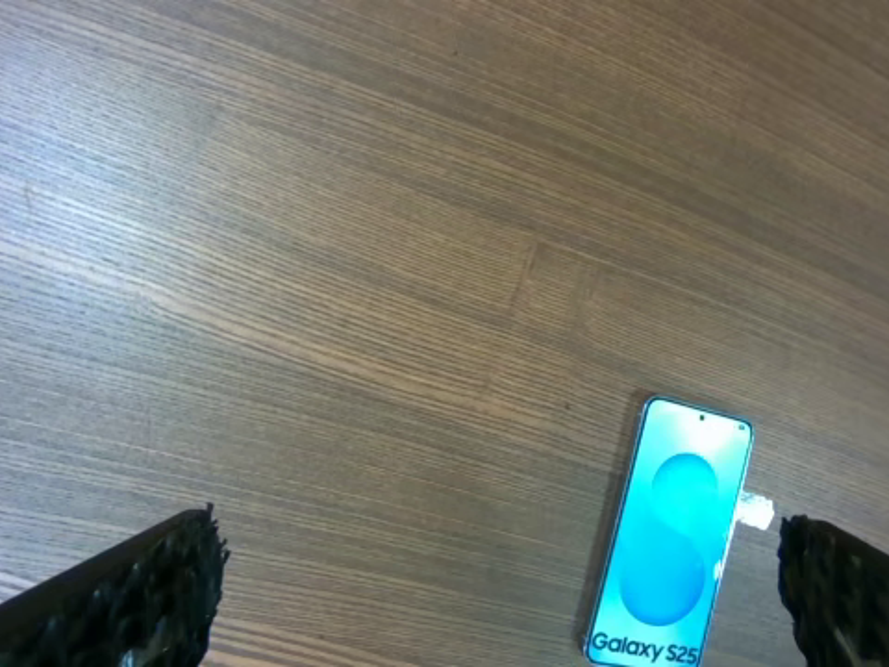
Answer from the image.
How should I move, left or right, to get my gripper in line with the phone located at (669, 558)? Hmm, right.
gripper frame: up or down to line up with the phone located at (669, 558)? It's down.
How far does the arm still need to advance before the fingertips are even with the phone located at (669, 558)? The phone located at (669, 558): 16.9 centimeters.
